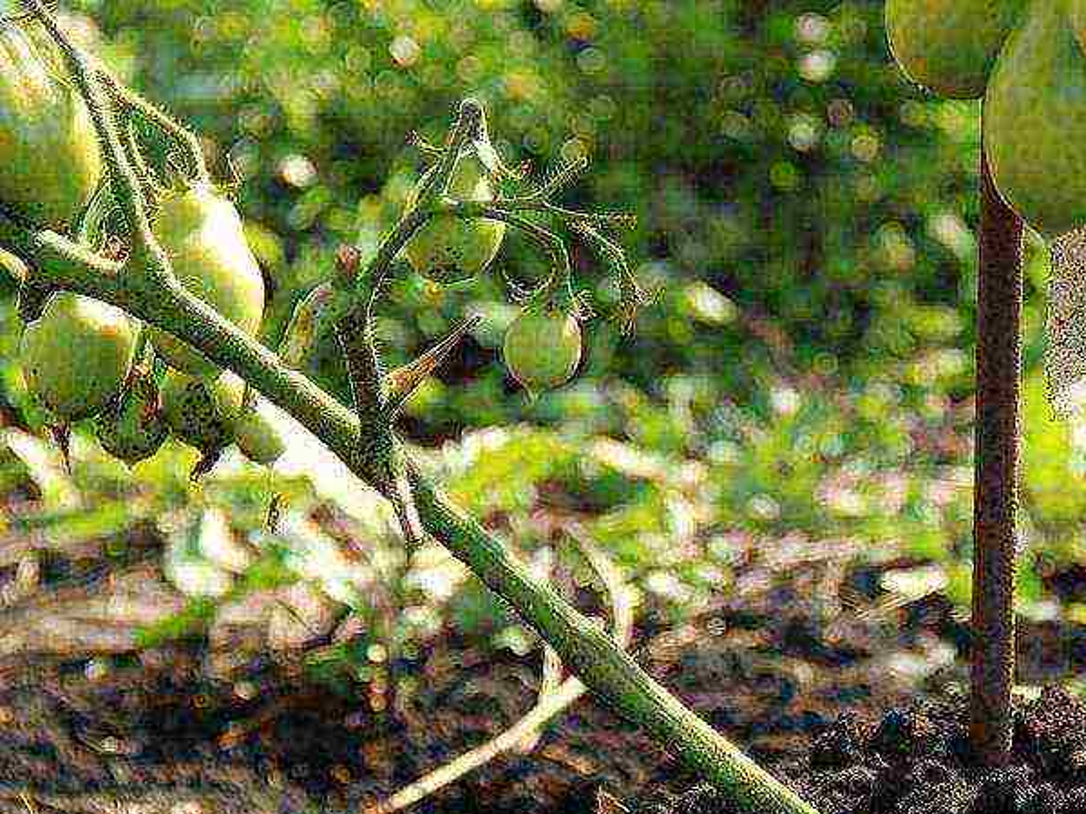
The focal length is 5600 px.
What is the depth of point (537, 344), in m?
1.525
